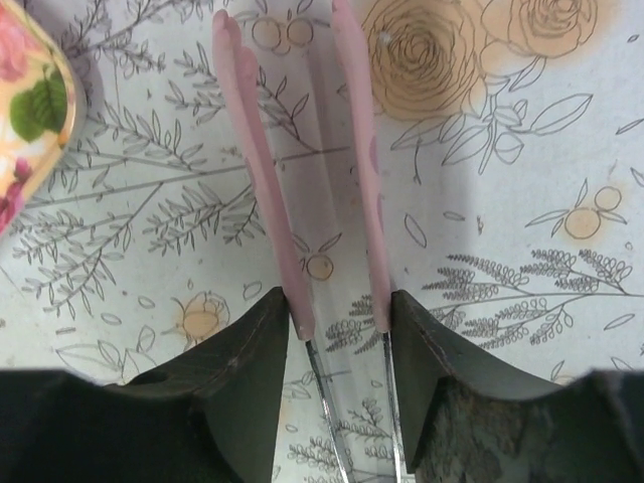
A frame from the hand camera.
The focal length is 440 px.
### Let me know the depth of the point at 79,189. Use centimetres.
15.3

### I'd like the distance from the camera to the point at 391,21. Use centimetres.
13.3

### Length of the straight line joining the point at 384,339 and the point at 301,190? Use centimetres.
6.0

